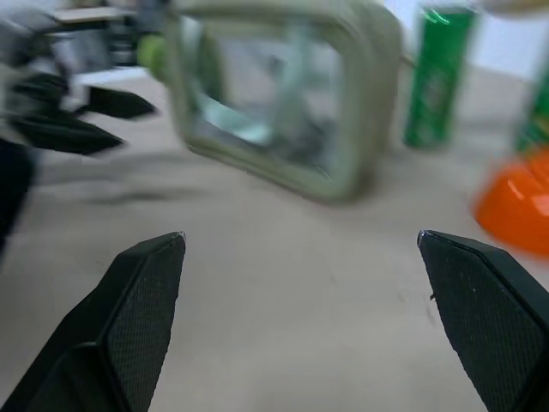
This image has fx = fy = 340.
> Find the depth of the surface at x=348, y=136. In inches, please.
Approximately 10.8 in.
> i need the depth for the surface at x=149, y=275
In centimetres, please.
The camera is 7.4 cm from the surface at x=149, y=275.
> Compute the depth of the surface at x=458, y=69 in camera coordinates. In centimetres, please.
I'd estimate 34.5 cm.
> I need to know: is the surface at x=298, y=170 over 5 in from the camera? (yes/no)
Yes.
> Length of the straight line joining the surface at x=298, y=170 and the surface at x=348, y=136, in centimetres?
roughly 6.7 cm
